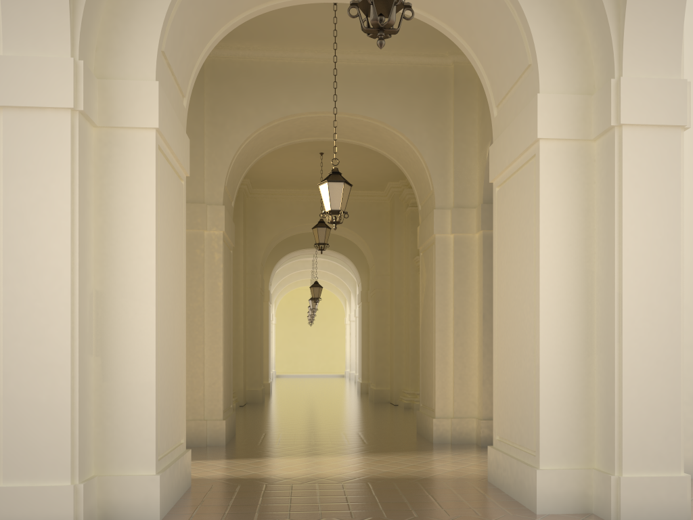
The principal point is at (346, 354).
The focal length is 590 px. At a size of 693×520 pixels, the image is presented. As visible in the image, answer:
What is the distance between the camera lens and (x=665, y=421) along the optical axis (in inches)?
210

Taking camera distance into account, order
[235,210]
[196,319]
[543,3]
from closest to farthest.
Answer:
[543,3]
[196,319]
[235,210]

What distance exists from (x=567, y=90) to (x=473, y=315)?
479 centimetres

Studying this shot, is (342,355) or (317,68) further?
(342,355)

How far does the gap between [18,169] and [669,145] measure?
5.67 m

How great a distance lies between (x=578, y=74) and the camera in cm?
570

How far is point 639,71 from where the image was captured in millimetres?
5323

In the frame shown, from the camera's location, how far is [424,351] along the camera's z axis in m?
11.1

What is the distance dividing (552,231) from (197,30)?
13.9 ft

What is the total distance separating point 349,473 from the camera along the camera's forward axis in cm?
754

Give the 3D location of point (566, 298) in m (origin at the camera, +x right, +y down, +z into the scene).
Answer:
(2.11, -0.53, 5.69)

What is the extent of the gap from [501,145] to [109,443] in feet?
17.0

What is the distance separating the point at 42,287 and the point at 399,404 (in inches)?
523

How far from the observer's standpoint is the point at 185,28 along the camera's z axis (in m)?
5.97

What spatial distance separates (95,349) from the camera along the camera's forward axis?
5372mm

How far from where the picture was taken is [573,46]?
5.69 metres

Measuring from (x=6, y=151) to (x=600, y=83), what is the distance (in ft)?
17.5

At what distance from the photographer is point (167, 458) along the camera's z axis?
5881mm

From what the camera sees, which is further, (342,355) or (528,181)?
(342,355)

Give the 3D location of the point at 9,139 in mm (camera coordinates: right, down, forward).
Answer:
(-2803, -1787, 4934)

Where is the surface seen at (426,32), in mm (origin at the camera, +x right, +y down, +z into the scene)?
(1264, -5081, 9344)

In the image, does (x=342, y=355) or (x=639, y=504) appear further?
(x=342, y=355)

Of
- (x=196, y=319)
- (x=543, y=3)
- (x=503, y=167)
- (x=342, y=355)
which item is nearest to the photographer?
(x=543, y=3)
